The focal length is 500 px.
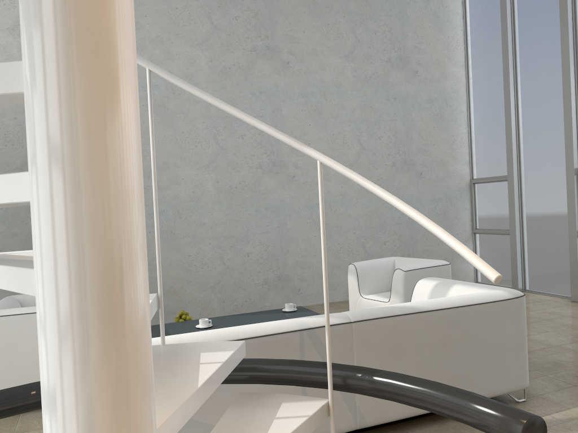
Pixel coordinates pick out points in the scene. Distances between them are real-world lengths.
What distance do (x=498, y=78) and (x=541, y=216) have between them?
6.83 feet

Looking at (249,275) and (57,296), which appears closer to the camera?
(57,296)

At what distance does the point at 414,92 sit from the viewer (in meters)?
7.35

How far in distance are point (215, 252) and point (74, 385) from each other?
538cm

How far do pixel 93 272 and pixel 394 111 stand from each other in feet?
22.4

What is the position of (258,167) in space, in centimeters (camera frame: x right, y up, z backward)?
(-39, 63, -643)

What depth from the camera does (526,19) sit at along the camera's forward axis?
669 centimetres

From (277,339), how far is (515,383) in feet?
5.38

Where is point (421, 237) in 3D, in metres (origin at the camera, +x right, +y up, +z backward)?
(1.95, -0.30, -7.39)

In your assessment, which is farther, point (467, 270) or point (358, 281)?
point (467, 270)

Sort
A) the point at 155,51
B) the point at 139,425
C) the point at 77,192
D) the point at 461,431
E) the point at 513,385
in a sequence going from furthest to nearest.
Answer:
the point at 155,51, the point at 513,385, the point at 461,431, the point at 139,425, the point at 77,192

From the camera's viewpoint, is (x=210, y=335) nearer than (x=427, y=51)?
Yes

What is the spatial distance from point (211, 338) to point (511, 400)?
81.2 inches

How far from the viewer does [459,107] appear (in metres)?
7.67

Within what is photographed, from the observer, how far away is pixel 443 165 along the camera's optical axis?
7550mm

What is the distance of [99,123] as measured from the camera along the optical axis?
863 mm

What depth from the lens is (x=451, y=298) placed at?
302cm

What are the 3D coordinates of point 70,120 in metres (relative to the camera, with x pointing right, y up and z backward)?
(-0.37, 0.16, -0.85)

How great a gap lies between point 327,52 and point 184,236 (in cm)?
315

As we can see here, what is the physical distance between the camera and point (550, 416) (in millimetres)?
2952

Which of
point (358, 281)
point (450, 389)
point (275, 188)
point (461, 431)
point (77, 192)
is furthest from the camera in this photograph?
point (275, 188)

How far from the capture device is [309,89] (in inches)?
264

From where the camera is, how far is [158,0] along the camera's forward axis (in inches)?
235
